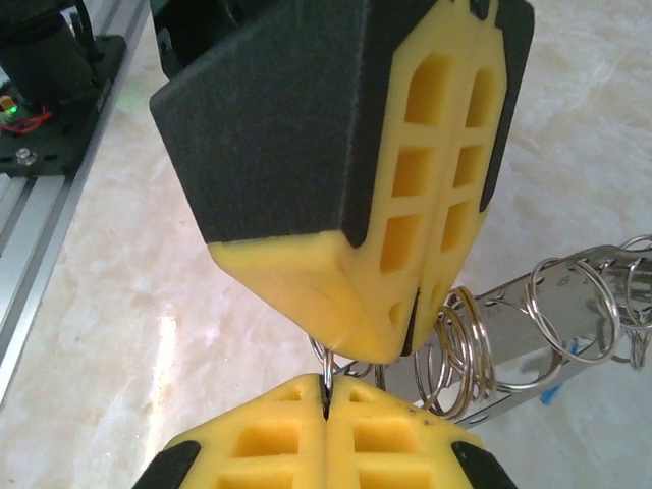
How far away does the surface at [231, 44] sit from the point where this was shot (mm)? The depth is 59 mm.
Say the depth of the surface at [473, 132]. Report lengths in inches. Somewhere near 2.9 in.
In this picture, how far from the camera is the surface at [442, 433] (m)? That's 0.065 m.
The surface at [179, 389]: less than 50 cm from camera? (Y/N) Y
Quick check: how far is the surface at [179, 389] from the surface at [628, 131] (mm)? Around 406 mm.
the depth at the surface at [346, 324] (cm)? Somewhere near 7.1 cm.
